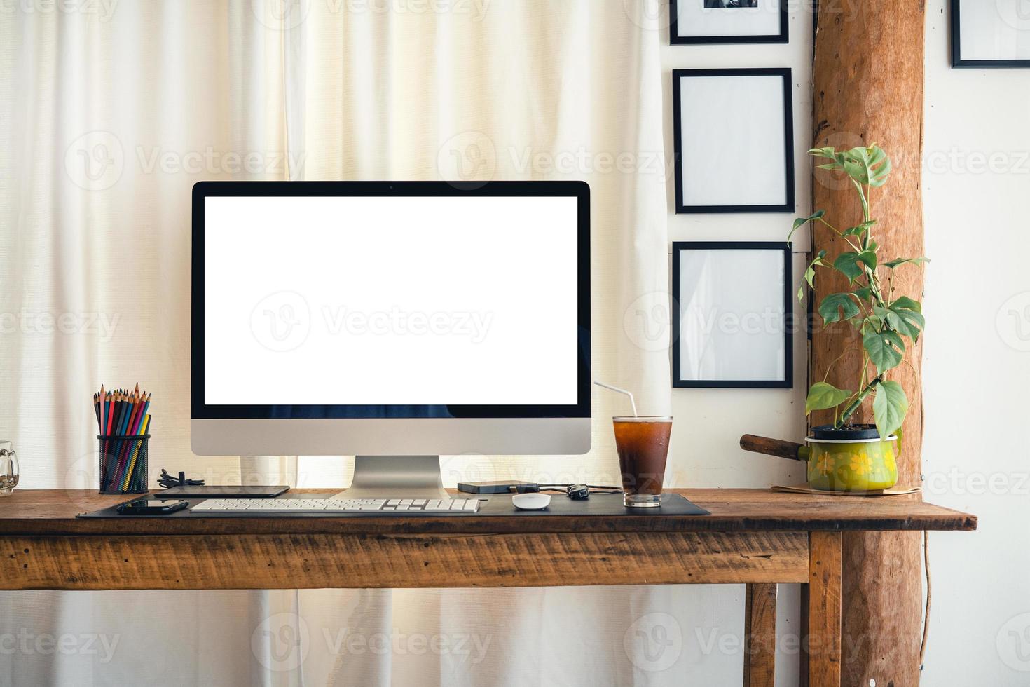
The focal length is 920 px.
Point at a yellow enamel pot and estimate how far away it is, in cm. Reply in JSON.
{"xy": [837, 456], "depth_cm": 155.3}
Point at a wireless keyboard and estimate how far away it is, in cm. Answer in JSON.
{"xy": [337, 505], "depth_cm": 133.9}
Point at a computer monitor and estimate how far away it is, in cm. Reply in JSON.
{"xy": [392, 324], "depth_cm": 148.3}
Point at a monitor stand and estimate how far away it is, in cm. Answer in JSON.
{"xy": [396, 478], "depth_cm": 148.7}
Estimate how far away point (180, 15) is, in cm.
181.0
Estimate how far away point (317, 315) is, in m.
1.475
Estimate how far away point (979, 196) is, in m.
1.839
